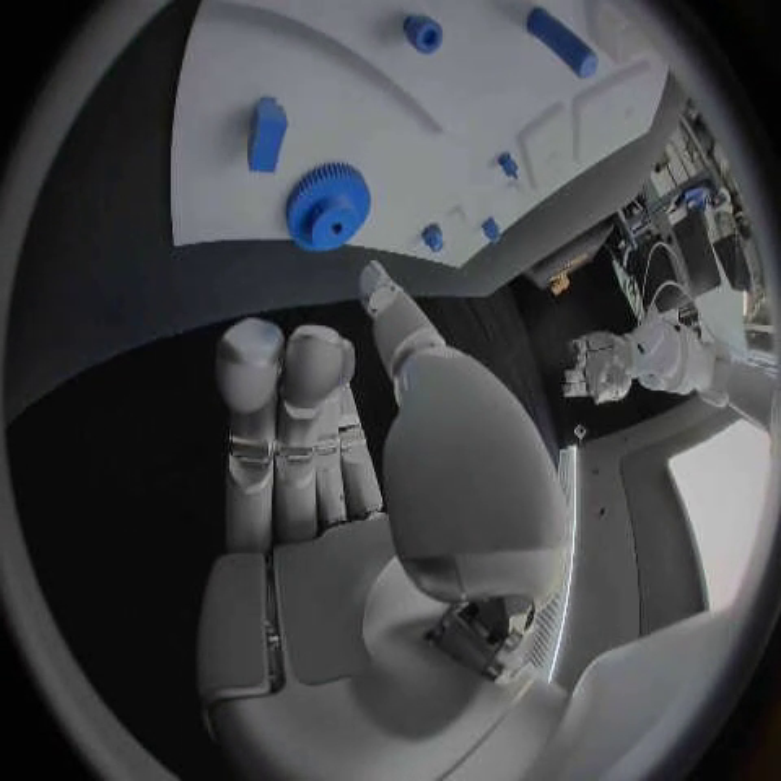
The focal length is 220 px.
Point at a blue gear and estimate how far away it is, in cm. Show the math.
Pixel: (332, 202)
Opposite edges: (328, 163), (328, 249)
Apparent size = 249 - 163 = 86 px
Actual size: about 4.9 cm
Depth = focal length * actual size / apparent size = 220 * 4.9 / 86 = 12.5 cm
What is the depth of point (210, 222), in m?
0.094
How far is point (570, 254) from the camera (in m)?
1.024
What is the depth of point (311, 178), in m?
0.104
